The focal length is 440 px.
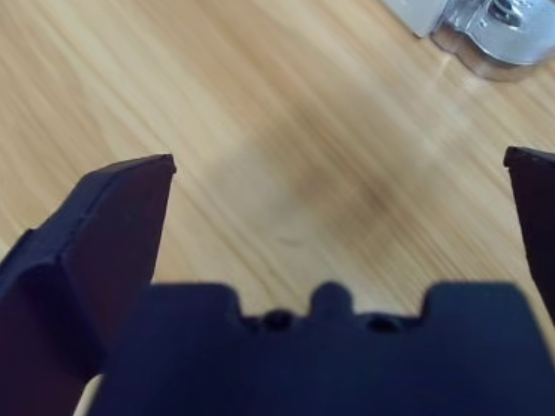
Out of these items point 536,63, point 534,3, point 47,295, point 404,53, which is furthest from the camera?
point 404,53

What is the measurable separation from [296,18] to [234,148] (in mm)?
98

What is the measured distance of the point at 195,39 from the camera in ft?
0.95

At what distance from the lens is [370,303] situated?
0.26 m

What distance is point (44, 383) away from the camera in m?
0.08

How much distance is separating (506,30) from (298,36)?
0.13 meters

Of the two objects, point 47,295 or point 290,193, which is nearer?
point 47,295

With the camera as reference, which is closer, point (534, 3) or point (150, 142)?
point (534, 3)

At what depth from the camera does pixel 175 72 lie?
0.29m

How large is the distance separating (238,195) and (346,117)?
8.3cm

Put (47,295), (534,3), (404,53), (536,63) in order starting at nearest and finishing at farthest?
1. (47,295)
2. (534,3)
3. (536,63)
4. (404,53)

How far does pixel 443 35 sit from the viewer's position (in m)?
0.27

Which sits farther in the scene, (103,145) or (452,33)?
(103,145)

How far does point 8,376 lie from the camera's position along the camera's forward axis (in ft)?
0.24

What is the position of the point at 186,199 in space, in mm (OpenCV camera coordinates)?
(-54, -5, 274)

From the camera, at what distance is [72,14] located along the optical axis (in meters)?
0.30

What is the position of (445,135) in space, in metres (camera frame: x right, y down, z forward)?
(0.106, -0.046, 0.269)

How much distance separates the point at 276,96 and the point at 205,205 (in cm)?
8.1

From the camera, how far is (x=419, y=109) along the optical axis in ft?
0.90

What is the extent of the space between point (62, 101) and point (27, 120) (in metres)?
0.02

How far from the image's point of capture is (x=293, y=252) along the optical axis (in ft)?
0.87

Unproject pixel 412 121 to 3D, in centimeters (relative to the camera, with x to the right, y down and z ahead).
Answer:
(8.5, -5.5, 27.2)

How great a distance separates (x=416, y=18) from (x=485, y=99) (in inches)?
2.69
